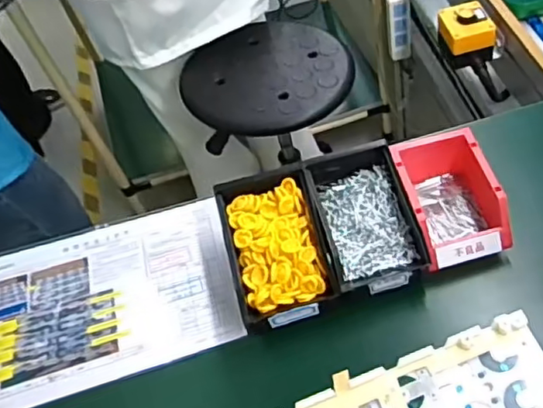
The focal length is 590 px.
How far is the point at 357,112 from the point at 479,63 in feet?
2.813

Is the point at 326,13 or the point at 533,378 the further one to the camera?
the point at 326,13

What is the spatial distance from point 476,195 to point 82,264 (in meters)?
0.485

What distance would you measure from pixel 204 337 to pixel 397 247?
0.233 metres

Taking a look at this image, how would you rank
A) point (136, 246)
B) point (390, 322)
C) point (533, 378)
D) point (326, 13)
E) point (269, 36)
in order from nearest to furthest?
point (533, 378), point (390, 322), point (136, 246), point (269, 36), point (326, 13)

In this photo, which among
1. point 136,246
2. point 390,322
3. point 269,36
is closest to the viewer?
point 390,322

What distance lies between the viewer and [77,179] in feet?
6.678

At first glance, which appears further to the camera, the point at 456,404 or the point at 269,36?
the point at 269,36

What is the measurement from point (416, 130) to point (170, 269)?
107.2 cm

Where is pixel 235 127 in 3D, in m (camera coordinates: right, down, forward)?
(-0.055, -0.138, 1.124)

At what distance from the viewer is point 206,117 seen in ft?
3.740

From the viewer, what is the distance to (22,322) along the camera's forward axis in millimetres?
752

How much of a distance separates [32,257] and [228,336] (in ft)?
0.943

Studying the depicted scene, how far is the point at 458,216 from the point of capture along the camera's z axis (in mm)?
711

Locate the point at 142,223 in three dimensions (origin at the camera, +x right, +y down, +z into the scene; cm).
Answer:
(-15.5, 2.5, 82.2)

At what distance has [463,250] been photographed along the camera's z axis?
645 mm

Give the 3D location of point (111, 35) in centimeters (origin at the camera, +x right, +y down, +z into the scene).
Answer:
(-26.7, -29.7, 116.0)

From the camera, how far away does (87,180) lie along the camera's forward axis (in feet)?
6.635

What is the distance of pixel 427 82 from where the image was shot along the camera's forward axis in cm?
144.6

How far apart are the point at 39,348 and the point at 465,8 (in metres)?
0.739

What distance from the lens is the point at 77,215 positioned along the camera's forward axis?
4.595 ft

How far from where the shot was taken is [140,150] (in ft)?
5.865

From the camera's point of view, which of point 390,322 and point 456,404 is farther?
point 390,322
